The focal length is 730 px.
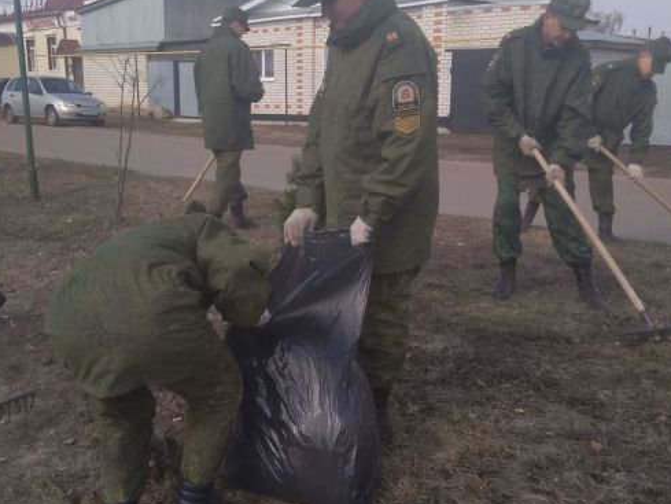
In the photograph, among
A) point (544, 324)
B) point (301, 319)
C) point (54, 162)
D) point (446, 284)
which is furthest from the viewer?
point (54, 162)

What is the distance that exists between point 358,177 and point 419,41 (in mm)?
532

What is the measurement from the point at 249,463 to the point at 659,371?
219cm

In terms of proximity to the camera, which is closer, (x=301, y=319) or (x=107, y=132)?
(x=301, y=319)

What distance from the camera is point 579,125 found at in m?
4.48

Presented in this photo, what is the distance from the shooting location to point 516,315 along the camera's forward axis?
4483 millimetres

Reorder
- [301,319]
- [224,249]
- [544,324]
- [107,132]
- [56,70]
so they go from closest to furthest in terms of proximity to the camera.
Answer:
[224,249] < [301,319] < [544,324] < [107,132] < [56,70]

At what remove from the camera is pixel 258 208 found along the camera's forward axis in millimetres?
7951

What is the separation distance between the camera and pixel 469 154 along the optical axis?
44.8 ft

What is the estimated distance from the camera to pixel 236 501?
2525mm

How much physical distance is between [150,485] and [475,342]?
204 centimetres

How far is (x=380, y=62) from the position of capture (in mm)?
2612

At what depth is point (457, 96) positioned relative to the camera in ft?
56.8

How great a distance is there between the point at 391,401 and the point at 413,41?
1.56 meters

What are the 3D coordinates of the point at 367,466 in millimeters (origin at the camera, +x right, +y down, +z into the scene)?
(103, 703, 2395)

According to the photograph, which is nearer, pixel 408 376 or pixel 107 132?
pixel 408 376

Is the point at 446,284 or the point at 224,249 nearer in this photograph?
the point at 224,249

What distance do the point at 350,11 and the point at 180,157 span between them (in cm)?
1067

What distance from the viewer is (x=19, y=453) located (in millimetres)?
2883

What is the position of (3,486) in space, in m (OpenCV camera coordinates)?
(-1.24, 0.88, 2.64)

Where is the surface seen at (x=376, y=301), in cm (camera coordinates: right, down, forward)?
(16, 19, 281)

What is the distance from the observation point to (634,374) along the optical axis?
3617 mm

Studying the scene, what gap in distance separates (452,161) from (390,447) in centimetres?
1025
